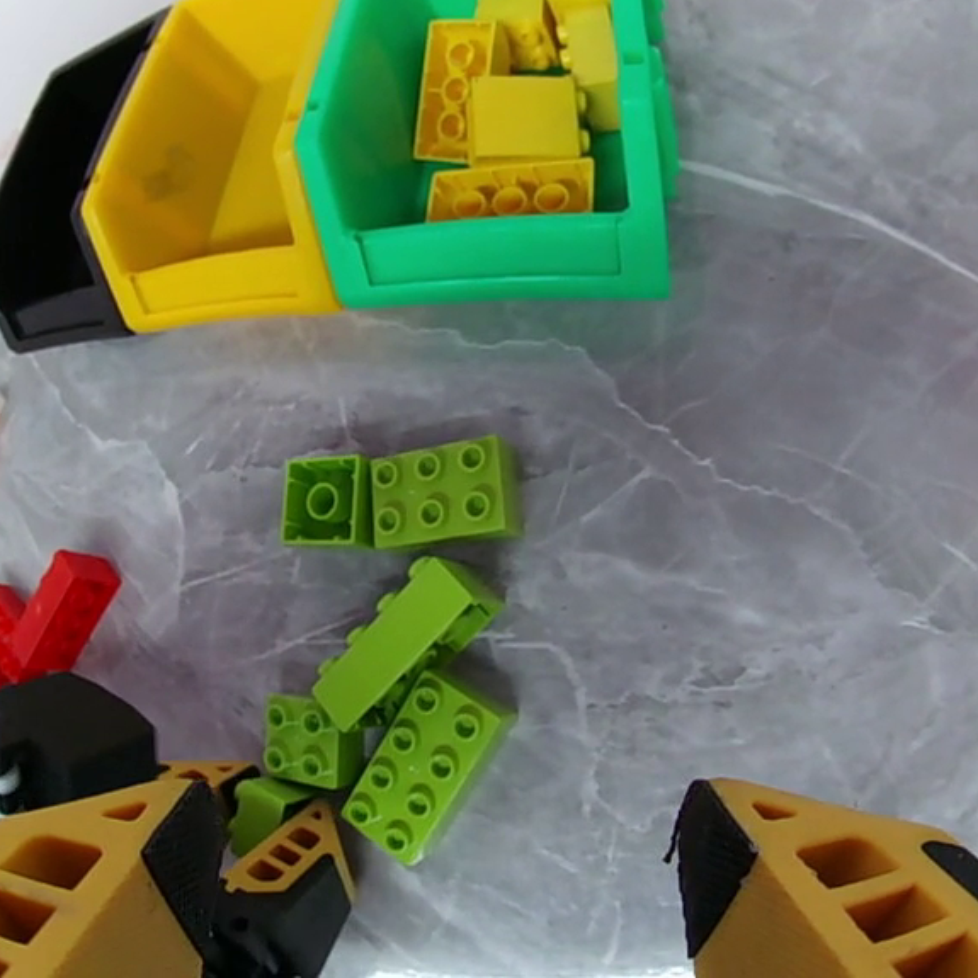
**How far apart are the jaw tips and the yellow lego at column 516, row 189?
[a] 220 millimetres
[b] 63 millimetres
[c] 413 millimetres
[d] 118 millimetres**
a

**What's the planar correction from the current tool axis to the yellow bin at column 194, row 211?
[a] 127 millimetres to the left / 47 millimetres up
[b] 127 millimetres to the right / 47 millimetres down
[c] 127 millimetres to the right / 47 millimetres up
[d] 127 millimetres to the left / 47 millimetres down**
a

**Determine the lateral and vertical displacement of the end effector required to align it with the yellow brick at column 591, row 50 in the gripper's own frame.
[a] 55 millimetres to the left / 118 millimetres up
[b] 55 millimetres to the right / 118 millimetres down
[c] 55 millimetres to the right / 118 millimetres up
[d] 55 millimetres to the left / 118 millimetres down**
c

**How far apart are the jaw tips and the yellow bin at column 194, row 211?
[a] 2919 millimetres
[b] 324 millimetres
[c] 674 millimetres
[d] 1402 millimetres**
b

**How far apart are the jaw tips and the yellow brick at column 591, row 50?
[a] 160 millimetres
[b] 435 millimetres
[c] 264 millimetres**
c

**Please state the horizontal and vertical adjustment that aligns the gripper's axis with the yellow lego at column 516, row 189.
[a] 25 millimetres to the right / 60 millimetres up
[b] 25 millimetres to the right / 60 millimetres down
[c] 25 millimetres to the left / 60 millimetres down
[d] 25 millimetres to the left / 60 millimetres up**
a

